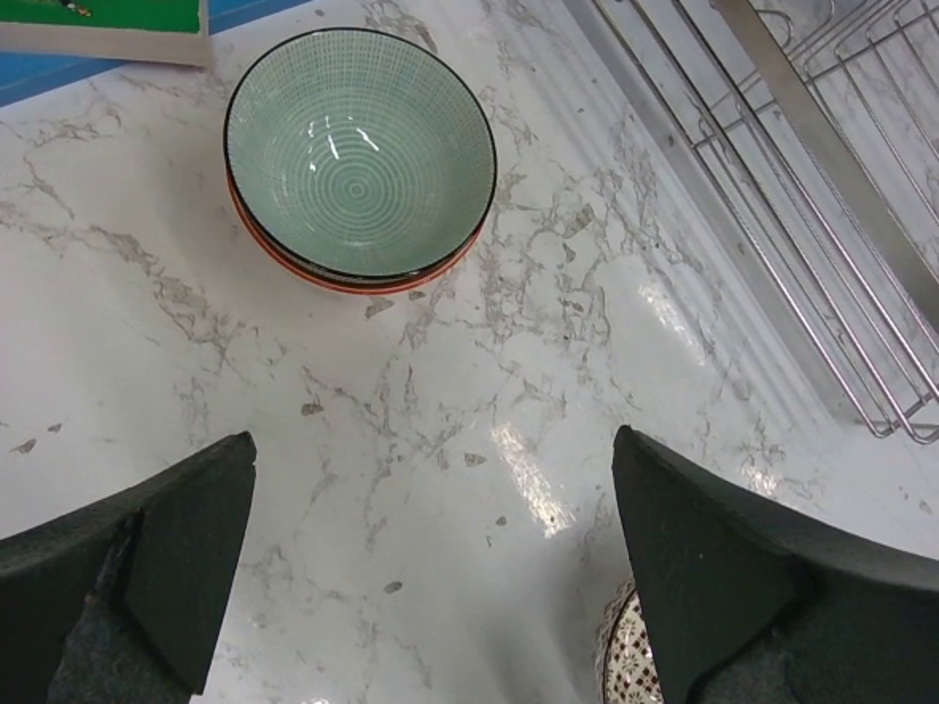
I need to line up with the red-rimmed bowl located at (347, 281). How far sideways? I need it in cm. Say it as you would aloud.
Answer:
Left: three centimetres
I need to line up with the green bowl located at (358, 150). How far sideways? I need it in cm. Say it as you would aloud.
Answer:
Left: four centimetres
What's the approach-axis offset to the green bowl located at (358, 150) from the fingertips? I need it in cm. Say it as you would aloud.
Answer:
Nineteen centimetres
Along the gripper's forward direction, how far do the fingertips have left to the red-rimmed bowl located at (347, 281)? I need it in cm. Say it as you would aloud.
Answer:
Ten centimetres
